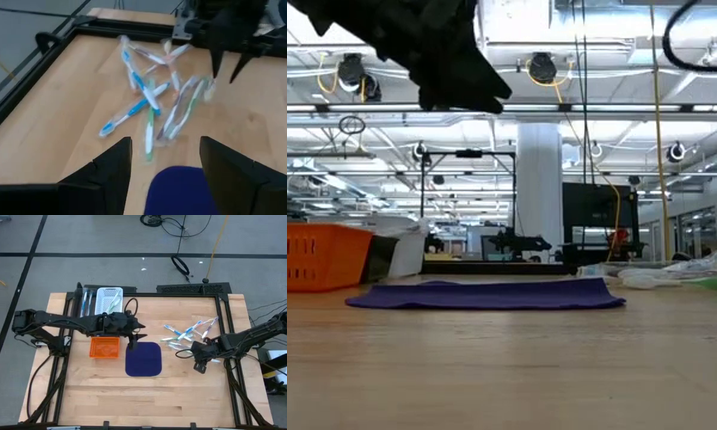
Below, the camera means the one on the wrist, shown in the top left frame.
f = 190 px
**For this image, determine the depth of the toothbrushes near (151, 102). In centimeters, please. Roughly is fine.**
Approximately 37 centimeters.

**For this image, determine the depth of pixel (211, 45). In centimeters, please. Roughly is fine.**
Approximately 34 centimeters.

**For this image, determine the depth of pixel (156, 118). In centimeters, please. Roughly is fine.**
Approximately 36 centimeters.

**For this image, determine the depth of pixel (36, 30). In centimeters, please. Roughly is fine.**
Approximately 235 centimeters.

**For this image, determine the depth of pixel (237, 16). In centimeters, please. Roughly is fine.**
Approximately 27 centimeters.

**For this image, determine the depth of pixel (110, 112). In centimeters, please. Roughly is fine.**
Approximately 38 centimeters.

